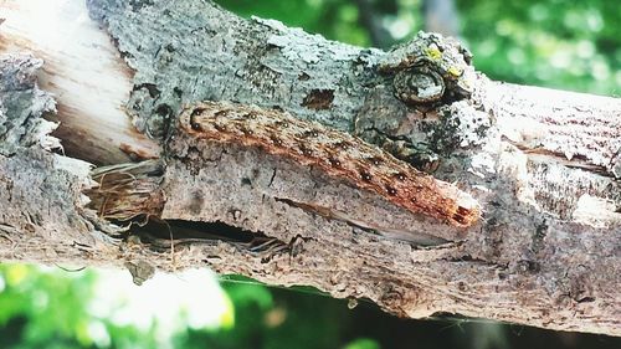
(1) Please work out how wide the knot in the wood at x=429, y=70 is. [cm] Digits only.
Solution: 1.3
